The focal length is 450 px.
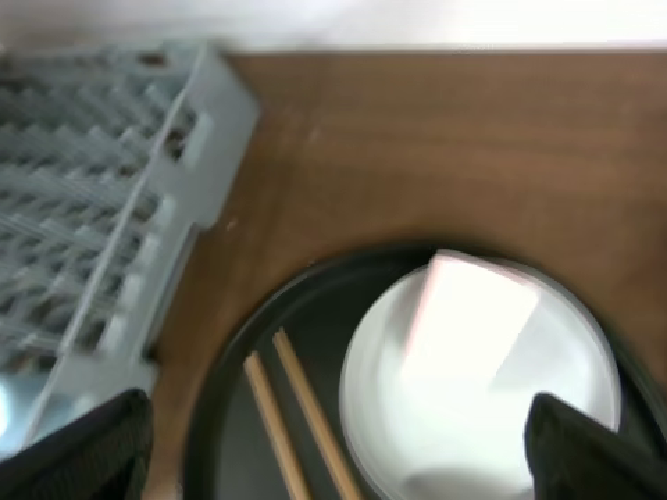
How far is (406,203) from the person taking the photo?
1.367ft

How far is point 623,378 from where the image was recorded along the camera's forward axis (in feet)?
0.974

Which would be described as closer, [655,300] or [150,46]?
[655,300]

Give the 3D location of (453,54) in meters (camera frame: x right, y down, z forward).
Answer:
(0.124, -0.201, 0.463)

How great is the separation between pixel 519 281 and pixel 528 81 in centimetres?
20.8

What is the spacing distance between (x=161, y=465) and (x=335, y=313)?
209 millimetres

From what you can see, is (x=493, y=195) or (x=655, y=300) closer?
(x=655, y=300)

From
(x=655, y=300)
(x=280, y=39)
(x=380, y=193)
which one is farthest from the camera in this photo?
(x=280, y=39)

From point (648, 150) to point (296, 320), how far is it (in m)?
0.324

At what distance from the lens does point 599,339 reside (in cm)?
30.1

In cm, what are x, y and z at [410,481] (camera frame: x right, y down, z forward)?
(5.5, 16.6, 32.2)

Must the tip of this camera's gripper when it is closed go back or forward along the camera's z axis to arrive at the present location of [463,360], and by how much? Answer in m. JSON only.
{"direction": "forward", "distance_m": 0.247}

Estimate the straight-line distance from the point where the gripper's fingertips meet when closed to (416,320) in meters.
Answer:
0.275

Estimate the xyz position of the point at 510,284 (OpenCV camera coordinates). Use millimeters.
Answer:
(133, 26, 337)

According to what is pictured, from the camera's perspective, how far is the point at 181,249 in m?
0.459

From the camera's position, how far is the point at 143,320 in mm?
421

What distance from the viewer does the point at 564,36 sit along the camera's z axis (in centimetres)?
41.4

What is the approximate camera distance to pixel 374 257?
1.293ft

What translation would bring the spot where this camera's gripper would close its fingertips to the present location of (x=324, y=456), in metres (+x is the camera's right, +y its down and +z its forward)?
(-0.008, 0.127, 0.258)

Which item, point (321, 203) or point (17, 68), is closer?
point (321, 203)

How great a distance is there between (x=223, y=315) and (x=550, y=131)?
1.137 feet

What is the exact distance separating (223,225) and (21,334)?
0.264 meters

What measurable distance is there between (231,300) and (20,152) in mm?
400

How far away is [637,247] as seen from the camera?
334 millimetres

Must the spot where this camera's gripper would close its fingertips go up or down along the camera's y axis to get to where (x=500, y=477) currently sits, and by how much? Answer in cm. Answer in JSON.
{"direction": "down", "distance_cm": 12.1}

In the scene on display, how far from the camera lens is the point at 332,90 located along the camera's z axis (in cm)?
50.3

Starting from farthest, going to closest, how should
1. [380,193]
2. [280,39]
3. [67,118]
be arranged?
[67,118] → [280,39] → [380,193]
